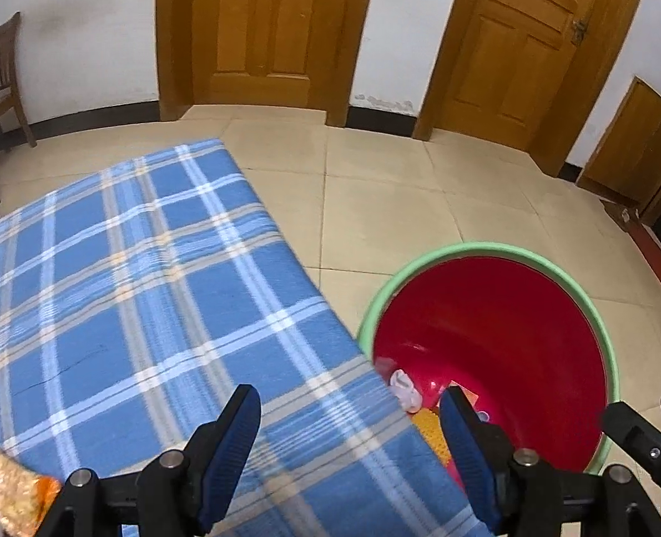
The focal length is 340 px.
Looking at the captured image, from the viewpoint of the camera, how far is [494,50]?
1430mm

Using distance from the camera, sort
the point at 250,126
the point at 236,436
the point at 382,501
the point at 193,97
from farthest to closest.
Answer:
the point at 193,97, the point at 250,126, the point at 382,501, the point at 236,436

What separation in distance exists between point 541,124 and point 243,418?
2344 millimetres

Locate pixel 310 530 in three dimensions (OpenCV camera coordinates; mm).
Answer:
(-12, 119, 123)

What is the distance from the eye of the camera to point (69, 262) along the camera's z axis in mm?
211

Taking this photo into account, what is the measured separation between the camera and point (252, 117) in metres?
1.630

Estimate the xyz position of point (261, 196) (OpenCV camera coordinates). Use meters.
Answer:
(-0.248, -0.261, 1.188)

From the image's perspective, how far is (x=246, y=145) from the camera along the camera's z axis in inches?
56.28

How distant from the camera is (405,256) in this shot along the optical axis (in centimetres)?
106.9

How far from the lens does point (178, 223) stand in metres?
0.248

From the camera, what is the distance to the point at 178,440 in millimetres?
144

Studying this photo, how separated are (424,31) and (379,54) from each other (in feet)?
0.782

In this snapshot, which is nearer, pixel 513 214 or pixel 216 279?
pixel 216 279

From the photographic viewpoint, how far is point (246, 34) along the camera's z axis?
1437 millimetres

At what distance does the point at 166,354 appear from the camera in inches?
6.90

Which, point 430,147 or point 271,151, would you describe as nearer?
point 271,151

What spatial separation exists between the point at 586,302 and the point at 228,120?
173.4 centimetres

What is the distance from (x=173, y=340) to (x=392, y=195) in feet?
3.924

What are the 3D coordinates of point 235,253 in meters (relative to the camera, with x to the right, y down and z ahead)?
(-0.067, -0.011, 0.233)

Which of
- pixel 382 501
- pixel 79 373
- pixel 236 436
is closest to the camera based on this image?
pixel 236 436

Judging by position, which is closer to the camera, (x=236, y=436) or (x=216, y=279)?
(x=236, y=436)

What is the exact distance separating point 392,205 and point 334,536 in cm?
119.7

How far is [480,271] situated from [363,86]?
146.9 cm
